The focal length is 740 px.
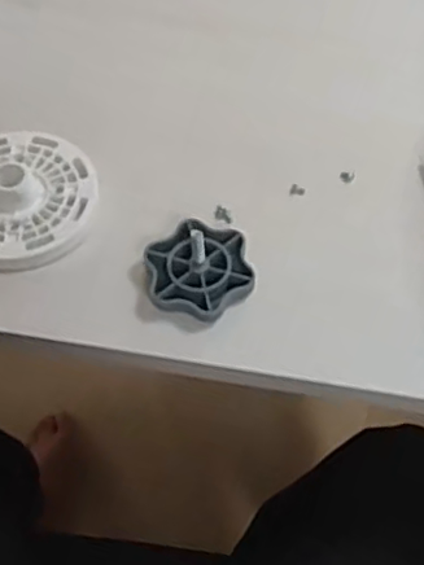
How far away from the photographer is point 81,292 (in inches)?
21.31

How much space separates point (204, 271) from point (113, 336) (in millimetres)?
78

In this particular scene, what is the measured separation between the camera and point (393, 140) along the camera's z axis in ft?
1.969

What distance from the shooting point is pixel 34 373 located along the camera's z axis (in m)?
1.281

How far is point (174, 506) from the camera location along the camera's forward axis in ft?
4.008

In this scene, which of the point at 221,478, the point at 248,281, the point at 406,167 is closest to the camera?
the point at 248,281

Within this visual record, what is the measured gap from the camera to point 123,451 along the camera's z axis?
126.3 cm

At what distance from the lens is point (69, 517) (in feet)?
4.100

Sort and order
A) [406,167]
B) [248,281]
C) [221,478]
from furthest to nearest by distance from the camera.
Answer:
[221,478] → [406,167] → [248,281]

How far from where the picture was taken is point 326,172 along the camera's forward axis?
588 mm

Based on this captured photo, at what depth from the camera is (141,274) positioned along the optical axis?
1.760 ft

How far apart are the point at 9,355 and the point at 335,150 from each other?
0.842 metres

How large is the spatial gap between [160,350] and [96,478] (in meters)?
0.818

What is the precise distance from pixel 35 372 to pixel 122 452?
8.01 inches

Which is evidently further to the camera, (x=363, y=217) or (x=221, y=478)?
(x=221, y=478)

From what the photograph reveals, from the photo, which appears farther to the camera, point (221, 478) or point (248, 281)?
point (221, 478)

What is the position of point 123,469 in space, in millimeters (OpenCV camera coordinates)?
(-152, 323, 1256)

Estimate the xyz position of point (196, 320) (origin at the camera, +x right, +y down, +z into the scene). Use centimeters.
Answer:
(-1.1, 2.7, 51.9)

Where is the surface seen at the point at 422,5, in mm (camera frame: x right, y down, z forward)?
(195, -256, 696)

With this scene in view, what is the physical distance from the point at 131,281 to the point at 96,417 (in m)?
0.786

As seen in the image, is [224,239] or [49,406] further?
[49,406]

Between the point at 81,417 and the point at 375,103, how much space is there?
84.7cm

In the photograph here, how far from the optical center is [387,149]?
596 mm
